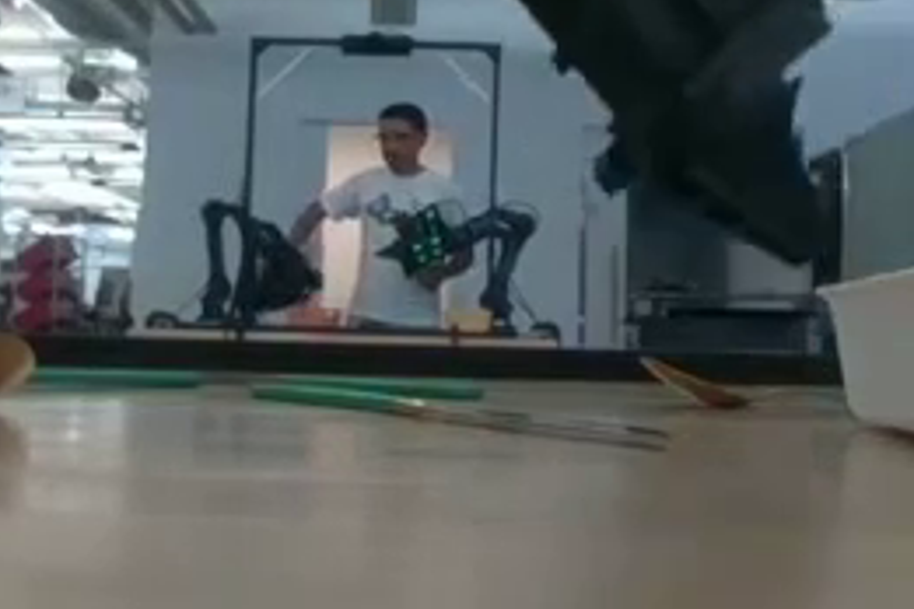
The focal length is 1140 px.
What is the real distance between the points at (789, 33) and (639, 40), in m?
0.079
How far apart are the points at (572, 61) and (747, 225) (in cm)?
10.9
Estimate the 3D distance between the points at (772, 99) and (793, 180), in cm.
4.0
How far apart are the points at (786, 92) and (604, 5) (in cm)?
8.5
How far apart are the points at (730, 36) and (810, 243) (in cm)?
11.7
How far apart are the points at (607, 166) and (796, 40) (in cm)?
15.3
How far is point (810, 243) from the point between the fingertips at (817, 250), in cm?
1.8
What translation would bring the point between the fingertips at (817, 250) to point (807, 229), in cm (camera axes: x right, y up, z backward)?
-1.0, 1.0, 1.7
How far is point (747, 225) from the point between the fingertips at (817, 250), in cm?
3.2
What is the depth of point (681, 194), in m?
0.522
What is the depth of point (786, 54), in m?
0.423
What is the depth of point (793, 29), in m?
0.425
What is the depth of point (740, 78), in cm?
41.9
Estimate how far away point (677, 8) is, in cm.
49.5
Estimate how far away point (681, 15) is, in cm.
49.3
